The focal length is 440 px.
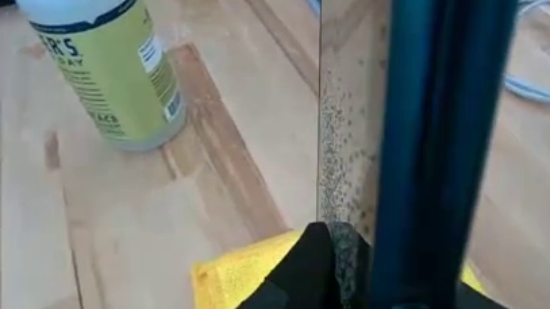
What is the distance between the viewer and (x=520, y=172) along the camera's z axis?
0.289 meters

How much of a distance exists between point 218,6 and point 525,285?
1.335 feet

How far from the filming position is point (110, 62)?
28.0cm

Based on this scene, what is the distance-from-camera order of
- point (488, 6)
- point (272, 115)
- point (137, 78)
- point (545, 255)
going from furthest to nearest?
point (272, 115), point (137, 78), point (545, 255), point (488, 6)

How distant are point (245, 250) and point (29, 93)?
11.31 inches

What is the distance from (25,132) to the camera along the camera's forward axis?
0.392 metres

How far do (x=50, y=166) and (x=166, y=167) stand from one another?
0.096 metres

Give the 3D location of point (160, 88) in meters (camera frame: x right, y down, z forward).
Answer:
(-0.080, -0.047, 0.321)

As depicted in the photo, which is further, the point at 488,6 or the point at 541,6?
the point at 541,6

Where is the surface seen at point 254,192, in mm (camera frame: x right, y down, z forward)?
(-14, 27, 313)

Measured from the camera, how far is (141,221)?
12.16 inches

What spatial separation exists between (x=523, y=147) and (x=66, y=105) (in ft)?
1.251

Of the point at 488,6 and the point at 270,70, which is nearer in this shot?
the point at 488,6

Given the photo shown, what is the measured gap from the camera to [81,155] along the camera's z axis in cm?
36.3

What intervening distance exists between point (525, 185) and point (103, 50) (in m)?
0.281

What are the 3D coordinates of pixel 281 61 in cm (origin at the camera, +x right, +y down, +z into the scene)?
(0.7, -8.6, 41.4)

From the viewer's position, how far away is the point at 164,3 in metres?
0.517

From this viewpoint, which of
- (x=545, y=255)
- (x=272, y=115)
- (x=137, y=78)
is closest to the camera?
(x=545, y=255)

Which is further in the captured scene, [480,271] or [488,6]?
[480,271]

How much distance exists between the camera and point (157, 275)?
278 millimetres

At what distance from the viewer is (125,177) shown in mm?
340

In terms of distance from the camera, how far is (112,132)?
329 millimetres

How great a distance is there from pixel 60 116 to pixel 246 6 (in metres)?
0.221
